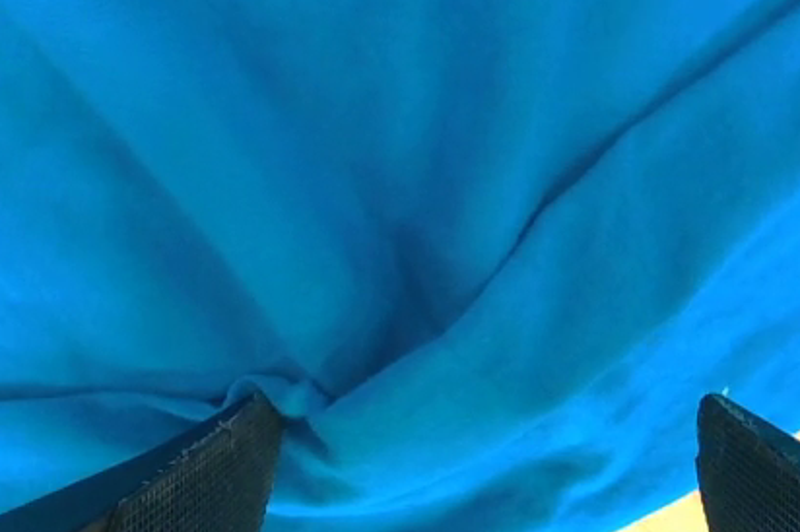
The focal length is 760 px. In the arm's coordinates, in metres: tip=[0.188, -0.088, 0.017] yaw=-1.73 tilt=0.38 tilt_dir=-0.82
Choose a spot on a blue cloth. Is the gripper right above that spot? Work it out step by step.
Blue cloth: at (490, 150)
Spot straight below the gripper: (482, 413)
Error right in the image ≈ 0.003 m
Error up in the image ≈ 0.050 m
Image right, in the arm's axes = (cos(yaw), sin(yaw)) = (cos(-1.73), sin(-1.73)) = (-0.159, -0.987)
Image up, in the arm's axes = (-sin(yaw), cos(yaw)) = (0.987, -0.159)
Move = error right · image right + error up · image up = 0.003 · (-0.159, -0.987) + 0.050 · (0.987, -0.159) = (0.049, -0.011) m
Goal = tip + move = (0.188, -0.088) + (0.049, -0.011) = (0.237, -0.099) m
Distance to move = √(0.049² + (-0.011)²) = 0.050 m
Lined up (within 0.02 m)? 0.050 ≥ 0.02, so no
